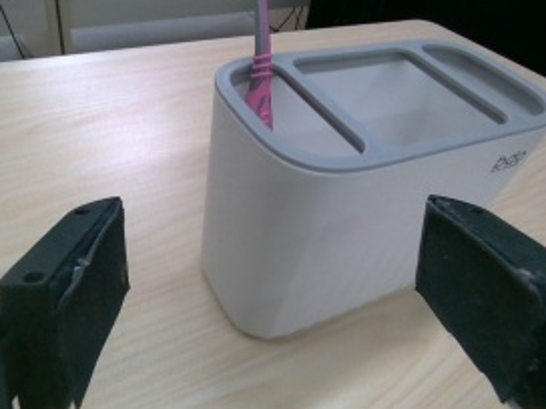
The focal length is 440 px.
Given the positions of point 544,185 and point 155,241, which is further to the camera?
point 544,185

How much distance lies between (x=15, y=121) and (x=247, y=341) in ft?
0.76

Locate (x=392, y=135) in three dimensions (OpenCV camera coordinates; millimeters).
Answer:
(68, -40, 260)

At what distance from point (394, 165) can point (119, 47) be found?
5.077 feet

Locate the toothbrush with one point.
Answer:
[259,47]

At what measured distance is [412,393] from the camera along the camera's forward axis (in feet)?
0.70

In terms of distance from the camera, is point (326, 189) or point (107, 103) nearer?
point (326, 189)

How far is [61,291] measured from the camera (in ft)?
0.22

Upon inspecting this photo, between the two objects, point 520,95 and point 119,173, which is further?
point 119,173

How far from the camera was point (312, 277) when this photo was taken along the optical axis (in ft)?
0.60

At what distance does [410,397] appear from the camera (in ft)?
0.69

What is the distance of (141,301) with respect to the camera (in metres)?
0.22

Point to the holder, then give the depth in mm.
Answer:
[366, 187], 150 mm

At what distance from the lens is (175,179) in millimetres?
287

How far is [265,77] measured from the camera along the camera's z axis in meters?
0.18

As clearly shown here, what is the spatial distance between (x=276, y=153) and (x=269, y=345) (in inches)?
4.47

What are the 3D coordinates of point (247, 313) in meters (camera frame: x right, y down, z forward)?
(-0.012, 0.050, 0.202)

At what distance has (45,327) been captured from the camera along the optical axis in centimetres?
6.4
